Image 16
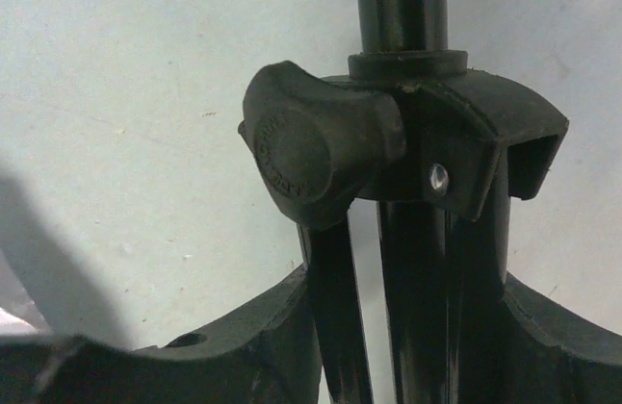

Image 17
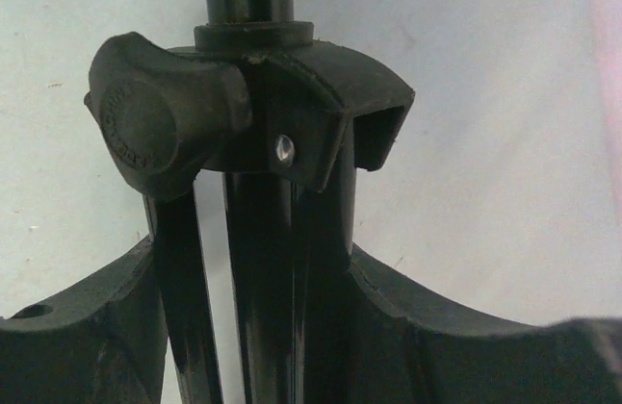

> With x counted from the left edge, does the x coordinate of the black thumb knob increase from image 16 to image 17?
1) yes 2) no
2) no
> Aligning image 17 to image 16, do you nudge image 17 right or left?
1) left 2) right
2) right
